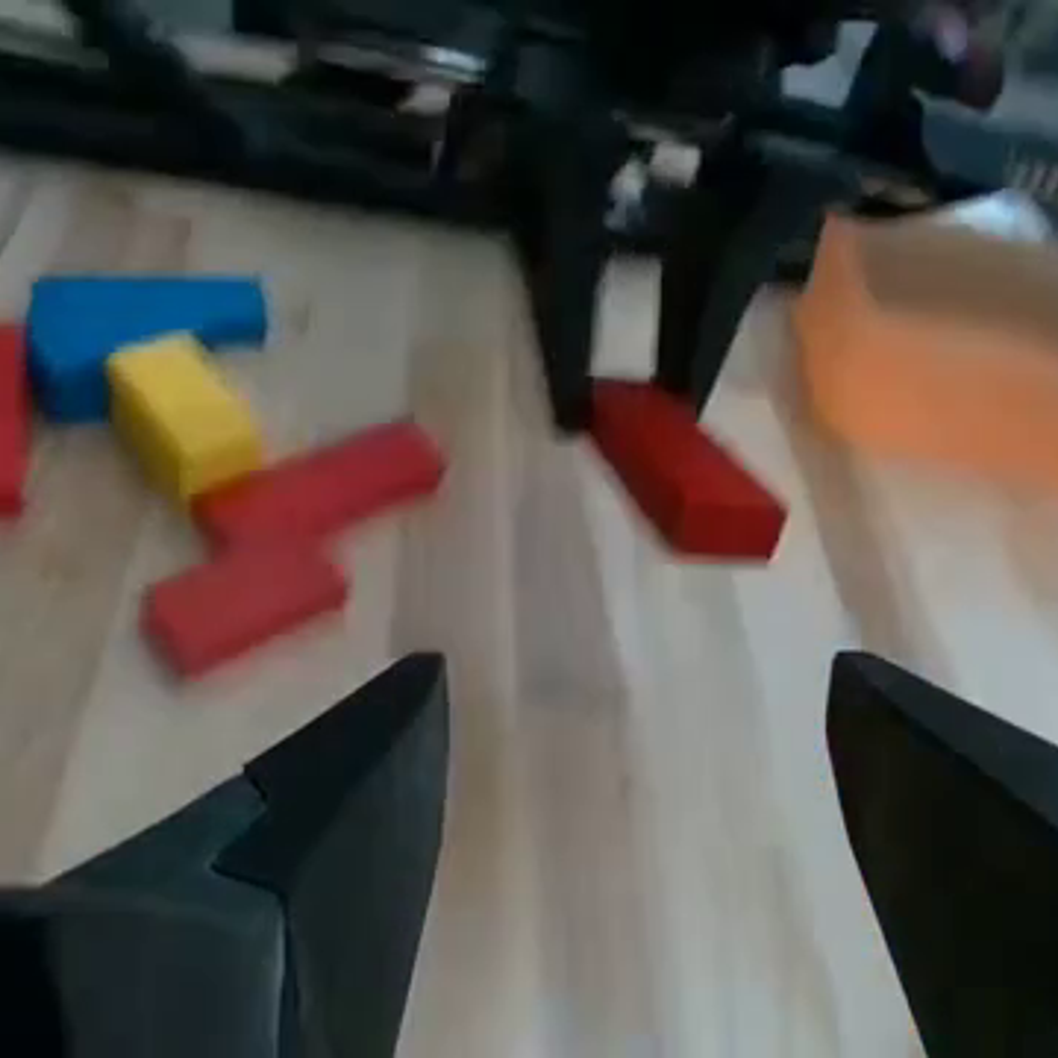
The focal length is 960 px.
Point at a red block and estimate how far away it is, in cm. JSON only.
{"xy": [718, 515], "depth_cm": 19.8}
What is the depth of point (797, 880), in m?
0.294
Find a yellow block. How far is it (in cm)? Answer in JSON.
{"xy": [183, 412], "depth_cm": 32.7}
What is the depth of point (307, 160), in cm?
47.1
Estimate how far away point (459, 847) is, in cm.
27.6
